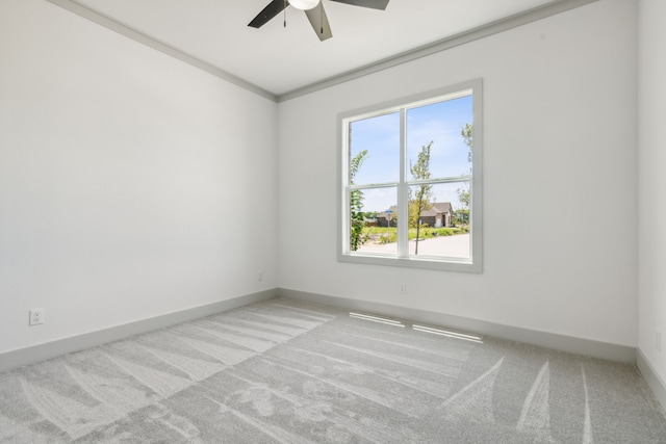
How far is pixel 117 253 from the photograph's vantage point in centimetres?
286

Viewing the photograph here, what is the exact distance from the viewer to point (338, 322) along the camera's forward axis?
11.0 ft

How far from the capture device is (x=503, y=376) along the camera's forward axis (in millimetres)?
2178

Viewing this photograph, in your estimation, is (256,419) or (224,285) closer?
(256,419)

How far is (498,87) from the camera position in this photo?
114 inches

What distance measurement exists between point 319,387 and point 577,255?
2.32m

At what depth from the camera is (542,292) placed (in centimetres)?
268

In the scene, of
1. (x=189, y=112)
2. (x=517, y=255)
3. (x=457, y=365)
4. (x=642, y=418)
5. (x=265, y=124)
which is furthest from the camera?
(x=265, y=124)

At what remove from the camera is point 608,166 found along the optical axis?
2.44 meters

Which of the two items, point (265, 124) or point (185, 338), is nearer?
point (185, 338)

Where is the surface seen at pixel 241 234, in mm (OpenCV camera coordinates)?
(-1199, 164, 4055)

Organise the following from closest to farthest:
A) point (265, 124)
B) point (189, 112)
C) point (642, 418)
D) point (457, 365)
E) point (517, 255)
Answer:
1. point (642, 418)
2. point (457, 365)
3. point (517, 255)
4. point (189, 112)
5. point (265, 124)

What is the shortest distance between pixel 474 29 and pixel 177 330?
4.16 m

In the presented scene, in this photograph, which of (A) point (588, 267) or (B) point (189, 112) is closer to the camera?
(A) point (588, 267)

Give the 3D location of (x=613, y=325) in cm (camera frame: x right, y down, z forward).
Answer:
(221, 82, 242)

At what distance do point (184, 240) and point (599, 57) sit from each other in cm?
419

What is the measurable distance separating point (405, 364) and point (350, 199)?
2.18 m

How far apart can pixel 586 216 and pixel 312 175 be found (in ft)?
9.66

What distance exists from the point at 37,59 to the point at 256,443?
10.5 ft

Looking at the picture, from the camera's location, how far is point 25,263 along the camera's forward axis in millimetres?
2342

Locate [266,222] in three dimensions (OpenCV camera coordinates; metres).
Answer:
(-0.94, 0.00, 4.40)

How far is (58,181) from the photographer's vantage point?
2.51 meters

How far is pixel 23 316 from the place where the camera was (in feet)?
7.68
